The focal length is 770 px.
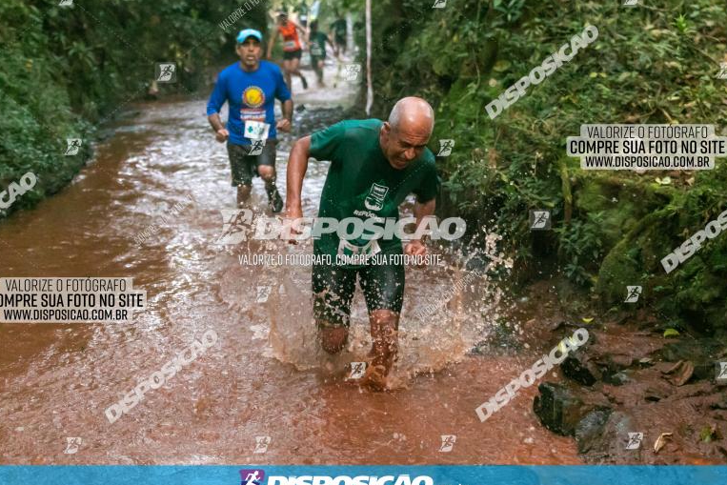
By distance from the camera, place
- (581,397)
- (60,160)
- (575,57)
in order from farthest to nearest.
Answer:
(60,160)
(575,57)
(581,397)

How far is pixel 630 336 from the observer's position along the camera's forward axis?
5.28m

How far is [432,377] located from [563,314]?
1.32 m

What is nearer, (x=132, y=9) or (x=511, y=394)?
(x=511, y=394)

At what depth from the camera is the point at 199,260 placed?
7.37 m

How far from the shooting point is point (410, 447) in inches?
172

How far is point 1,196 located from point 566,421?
6197 millimetres

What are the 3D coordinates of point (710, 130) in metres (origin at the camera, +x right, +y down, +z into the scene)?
(2.71, -0.88, 6.08)

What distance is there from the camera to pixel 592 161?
20.8 feet

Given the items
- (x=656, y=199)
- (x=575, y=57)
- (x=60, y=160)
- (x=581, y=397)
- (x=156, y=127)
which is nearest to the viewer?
(x=581, y=397)

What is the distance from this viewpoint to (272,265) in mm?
7408

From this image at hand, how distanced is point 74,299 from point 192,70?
1308cm

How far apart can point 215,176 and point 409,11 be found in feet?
11.4

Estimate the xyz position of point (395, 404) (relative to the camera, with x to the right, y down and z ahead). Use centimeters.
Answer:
(20, 102, 483)

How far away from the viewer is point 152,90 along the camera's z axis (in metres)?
16.7

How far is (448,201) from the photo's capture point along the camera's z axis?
797cm

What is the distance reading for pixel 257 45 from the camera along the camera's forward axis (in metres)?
7.58

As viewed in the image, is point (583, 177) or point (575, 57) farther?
point (575, 57)

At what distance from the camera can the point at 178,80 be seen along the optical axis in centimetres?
1793

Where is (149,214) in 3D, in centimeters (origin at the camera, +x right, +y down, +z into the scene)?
(-242, -31, 864)

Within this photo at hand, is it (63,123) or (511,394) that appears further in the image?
(63,123)

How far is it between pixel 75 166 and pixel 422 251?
23.1 feet

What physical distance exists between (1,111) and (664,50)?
711cm
